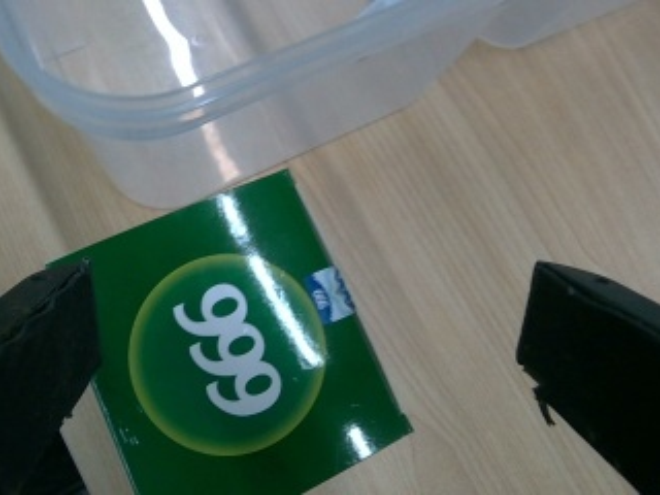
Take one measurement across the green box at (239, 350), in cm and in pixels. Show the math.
Actual span ~ 7.5 cm
Edges: (103, 407), (350, 304)
Apparent span = sqrt((350 - 103)**2 + (407 - 304)**2) = 268 px
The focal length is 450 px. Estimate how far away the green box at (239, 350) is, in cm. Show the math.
Distance = focal length * actual span / apparent span = 450 * 7.5 / 268 = 12.6 cm
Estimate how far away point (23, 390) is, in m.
0.067
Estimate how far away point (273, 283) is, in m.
0.131
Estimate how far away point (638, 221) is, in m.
0.245
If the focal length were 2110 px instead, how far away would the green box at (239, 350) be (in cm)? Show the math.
Distance = focal length * actual span / apparent span = 2110 * 7.5 / 268 = 59.0 cm
